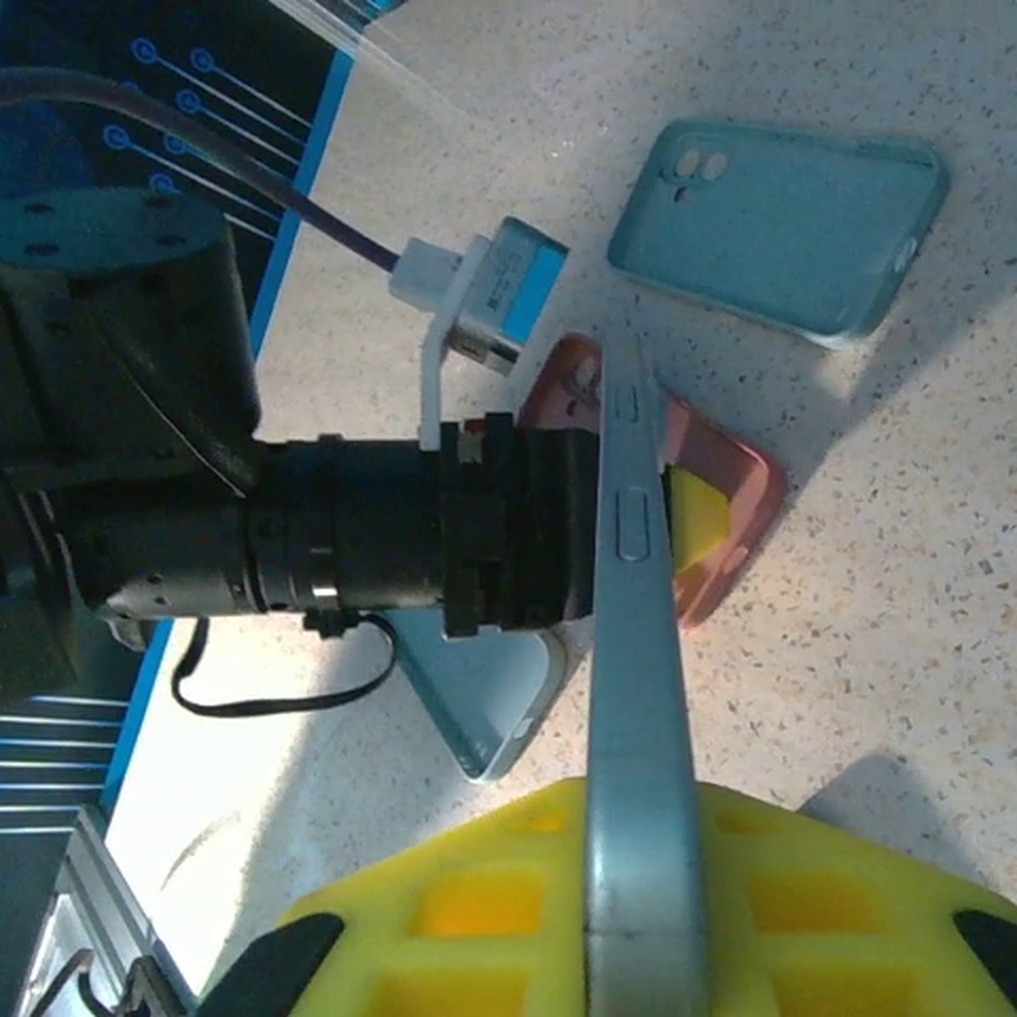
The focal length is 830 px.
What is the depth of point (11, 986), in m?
0.70
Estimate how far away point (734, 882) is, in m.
0.07
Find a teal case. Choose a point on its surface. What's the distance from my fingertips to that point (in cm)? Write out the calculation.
Where the fingertips would meet: pixel (644, 825), depth ≈ 9.3 cm
Teal case: pixel (782, 227), depth ≈ 32.5 cm
Forward = object depth − fingertip depth = 32.5 − 9.3 = 23.2 cm
Right of the fingertips ≈ 5.8 cm
Down from the fingertips ≈ -14.8 cm
Total distance = √(forward² + right² + down²) = √(23.2² + 5.8² + (-14.8)²) = 28.1 cm
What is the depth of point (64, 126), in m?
0.63
